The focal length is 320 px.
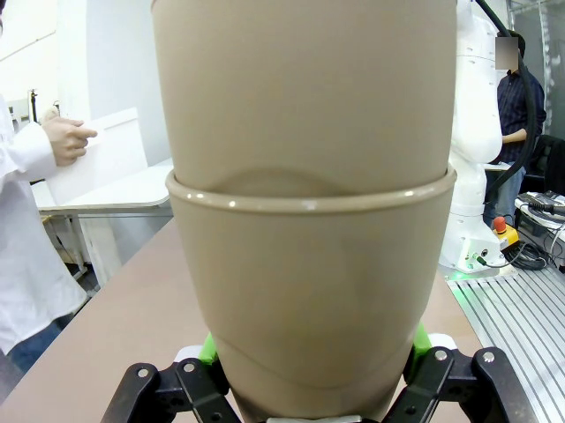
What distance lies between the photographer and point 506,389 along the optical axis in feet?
0.21

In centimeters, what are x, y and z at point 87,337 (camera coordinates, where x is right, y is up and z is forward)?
(-28.6, -17.7, 38.6)

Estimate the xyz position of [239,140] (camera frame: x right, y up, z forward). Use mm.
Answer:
(-8, 14, 57)

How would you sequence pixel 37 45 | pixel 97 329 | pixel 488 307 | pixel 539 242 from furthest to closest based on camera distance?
pixel 37 45 → pixel 539 242 → pixel 488 307 → pixel 97 329

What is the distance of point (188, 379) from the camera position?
9.0 cm

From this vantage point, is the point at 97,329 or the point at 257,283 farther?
the point at 97,329

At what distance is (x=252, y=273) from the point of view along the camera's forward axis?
67mm

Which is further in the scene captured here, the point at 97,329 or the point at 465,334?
the point at 97,329

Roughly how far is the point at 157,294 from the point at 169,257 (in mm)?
133

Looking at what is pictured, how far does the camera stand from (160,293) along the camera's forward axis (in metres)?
0.50

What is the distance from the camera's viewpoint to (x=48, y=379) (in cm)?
29.6

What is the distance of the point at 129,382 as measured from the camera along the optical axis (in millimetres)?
81

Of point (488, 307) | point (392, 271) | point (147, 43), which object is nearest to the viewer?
point (392, 271)

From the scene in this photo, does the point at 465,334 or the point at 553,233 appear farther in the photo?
the point at 553,233

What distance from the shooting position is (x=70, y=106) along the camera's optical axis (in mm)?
1630

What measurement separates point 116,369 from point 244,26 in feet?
1.37

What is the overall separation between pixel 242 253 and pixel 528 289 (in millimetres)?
876

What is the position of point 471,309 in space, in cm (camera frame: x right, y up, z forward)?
(42.4, -20.9, 61.0)

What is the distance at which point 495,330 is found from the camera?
0.53 m

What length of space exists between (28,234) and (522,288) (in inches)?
44.93

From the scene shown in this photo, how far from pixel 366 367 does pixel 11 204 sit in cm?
65.9

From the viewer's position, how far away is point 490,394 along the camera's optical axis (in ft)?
0.22

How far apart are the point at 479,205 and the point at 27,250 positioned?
3.399 ft
